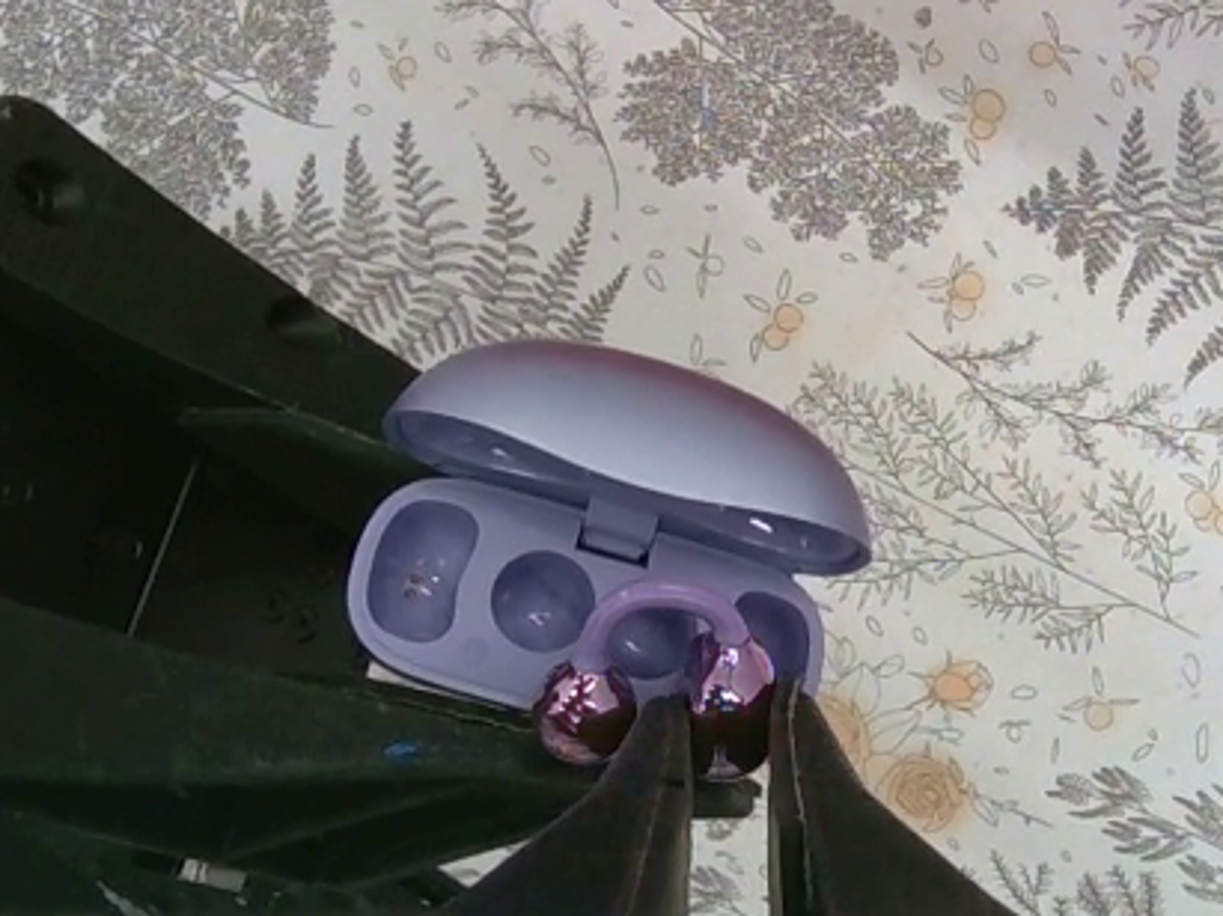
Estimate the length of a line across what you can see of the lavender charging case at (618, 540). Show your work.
Physical size ≈ 5.4 cm
Edge pixels: (403, 490), (797, 583)
Size in the image = sqrt((797 - 403)^2 + (583 - 490)^2) = 405 px
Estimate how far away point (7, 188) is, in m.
0.136
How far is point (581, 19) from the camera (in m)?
0.403
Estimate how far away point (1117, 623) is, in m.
0.389
